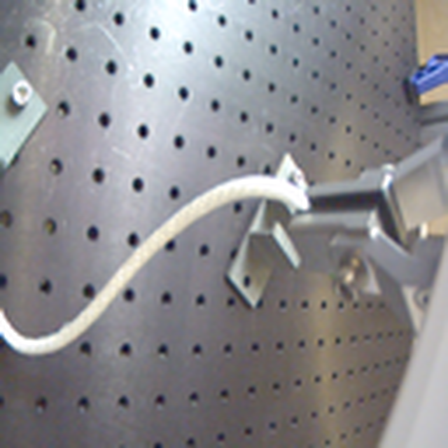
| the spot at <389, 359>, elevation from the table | 0.00 m |
